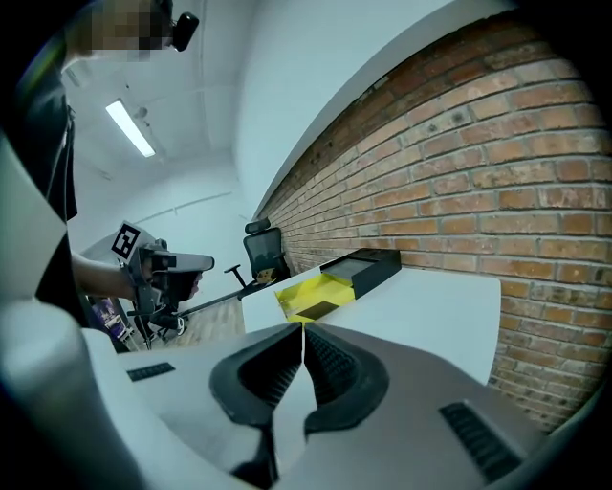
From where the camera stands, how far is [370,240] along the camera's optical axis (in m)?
0.631

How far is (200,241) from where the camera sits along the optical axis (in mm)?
2385

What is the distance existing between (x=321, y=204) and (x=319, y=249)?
0.338 metres

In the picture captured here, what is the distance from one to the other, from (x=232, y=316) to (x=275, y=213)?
1611mm

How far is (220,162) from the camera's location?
8.152ft

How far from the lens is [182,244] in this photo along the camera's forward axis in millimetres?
2228

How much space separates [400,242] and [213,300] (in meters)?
3.093

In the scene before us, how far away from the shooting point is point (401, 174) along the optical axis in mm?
411

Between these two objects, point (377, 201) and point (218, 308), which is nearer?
point (377, 201)

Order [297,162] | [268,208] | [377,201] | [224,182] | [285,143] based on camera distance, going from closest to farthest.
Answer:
[377,201] < [285,143] < [297,162] < [268,208] < [224,182]

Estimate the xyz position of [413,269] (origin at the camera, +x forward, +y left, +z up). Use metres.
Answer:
(0.468, -0.408, -0.073)

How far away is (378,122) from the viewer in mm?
393

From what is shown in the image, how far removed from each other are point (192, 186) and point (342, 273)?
323.1 cm

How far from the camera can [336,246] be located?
2.878ft

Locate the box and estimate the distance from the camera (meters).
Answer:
[316,295], 0.508 meters

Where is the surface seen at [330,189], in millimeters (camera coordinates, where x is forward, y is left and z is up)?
(758, -139, 339)

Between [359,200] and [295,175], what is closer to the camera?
[359,200]

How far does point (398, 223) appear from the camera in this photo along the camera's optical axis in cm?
48.4
